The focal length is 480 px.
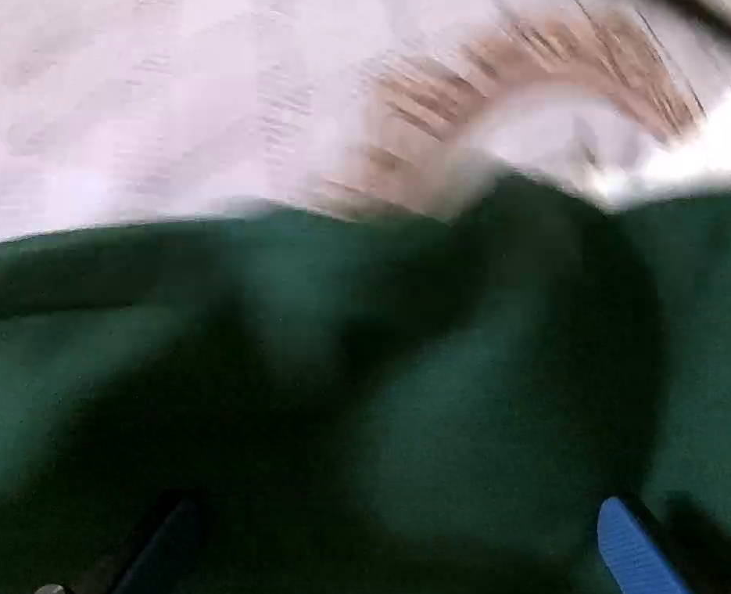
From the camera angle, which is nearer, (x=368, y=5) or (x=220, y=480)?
(x=220, y=480)

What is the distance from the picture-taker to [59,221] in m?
0.136

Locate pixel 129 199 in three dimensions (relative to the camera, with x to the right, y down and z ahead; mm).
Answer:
(-76, -33, 140)

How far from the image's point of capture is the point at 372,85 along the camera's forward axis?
155 mm

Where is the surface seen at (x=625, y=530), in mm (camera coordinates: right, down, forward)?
(58, 51, 86)

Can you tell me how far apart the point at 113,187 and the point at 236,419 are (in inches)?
3.50

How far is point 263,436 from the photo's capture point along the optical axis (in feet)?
0.360

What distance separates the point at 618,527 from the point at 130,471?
0.390 ft

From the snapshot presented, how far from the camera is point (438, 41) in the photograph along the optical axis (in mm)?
165

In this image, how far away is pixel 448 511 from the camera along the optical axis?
0.105m

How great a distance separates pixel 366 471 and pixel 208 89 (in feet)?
0.430

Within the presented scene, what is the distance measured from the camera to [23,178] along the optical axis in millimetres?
136

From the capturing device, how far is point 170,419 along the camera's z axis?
0.357 ft

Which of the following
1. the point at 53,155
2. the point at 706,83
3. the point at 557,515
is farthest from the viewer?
the point at 706,83

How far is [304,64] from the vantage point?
0.154 m

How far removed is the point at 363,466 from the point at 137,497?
0.192ft

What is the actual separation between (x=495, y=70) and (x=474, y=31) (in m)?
0.022

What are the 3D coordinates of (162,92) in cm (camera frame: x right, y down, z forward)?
(-7.1, -7.2, 14.7)

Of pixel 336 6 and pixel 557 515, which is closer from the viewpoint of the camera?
pixel 557 515

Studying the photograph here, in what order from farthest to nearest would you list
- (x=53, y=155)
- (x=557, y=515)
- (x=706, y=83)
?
(x=706, y=83) → (x=53, y=155) → (x=557, y=515)

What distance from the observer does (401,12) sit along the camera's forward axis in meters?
0.167

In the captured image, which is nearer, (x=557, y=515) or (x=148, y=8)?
(x=557, y=515)

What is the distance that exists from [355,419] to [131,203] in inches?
3.88
